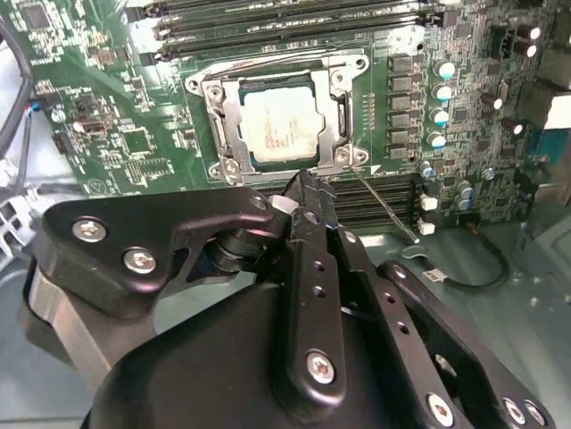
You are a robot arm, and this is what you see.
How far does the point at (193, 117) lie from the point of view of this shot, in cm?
Close to 21.2 cm.

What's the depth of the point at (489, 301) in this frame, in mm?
Somewhere near 199 mm.

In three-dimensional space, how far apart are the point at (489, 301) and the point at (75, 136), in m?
About 0.267 m, straight-line.

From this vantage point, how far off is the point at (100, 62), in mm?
Approximately 195 mm.

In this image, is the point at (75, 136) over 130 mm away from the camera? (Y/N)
Y

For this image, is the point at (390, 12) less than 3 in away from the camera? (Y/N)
N

